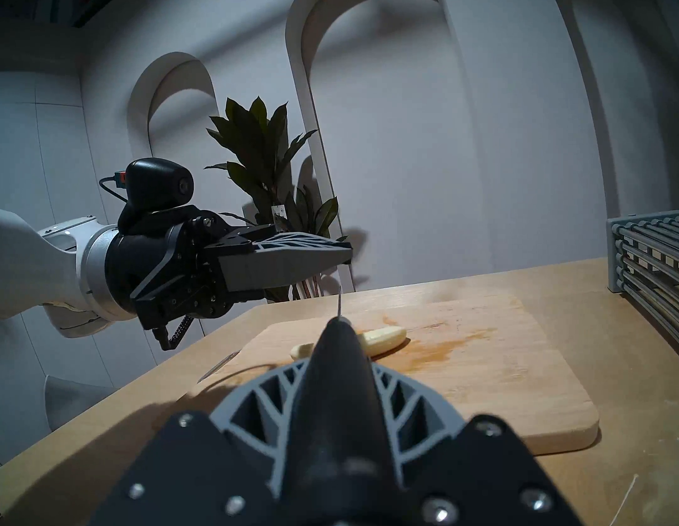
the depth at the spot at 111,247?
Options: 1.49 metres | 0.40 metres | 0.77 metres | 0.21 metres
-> 0.21 metres
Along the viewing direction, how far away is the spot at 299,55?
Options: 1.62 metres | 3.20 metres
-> 1.62 metres
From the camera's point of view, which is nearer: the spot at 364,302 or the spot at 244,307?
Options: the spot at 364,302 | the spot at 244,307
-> the spot at 364,302
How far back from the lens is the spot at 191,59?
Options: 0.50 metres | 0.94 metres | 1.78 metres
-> 1.78 metres
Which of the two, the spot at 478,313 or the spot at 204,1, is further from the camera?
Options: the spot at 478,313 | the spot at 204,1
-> the spot at 204,1
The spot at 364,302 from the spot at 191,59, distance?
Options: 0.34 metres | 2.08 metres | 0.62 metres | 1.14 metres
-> 2.08 metres
